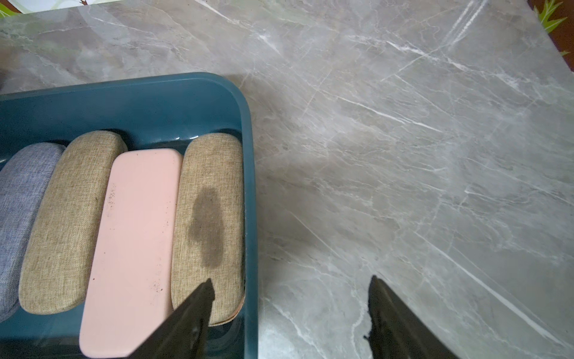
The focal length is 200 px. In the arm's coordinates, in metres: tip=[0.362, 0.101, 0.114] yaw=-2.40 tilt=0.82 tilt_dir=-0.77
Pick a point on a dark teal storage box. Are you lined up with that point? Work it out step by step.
Dark teal storage box: pixel (160, 111)
Where the gripper would land if lowered vertically: (294, 276)
Gap right in the picture ≈ -0.134 m
Gap up in the picture ≈ 0.147 m
Picture right, in the arm's axes = (cos(yaw), sin(yaw)) = (cos(-2.40), sin(-2.40)) = (-0.737, -0.675)
Picture up, in the arm's axes = (-sin(yaw), cos(yaw)) = (0.675, -0.737)
Move = gap right × picture right + gap up × picture up = -0.134 × (-0.737, -0.675) + 0.147 × (0.675, -0.737) = (0.198, -0.018) m
Goal = tip + move = (0.362, 0.101) + (0.198, -0.018) = (0.560, 0.083) m
Length of the move = √(0.198² + (-0.018)²) = 0.199 m
Lined up (within 0.02 m)? 0.199 ≥ 0.02, so no
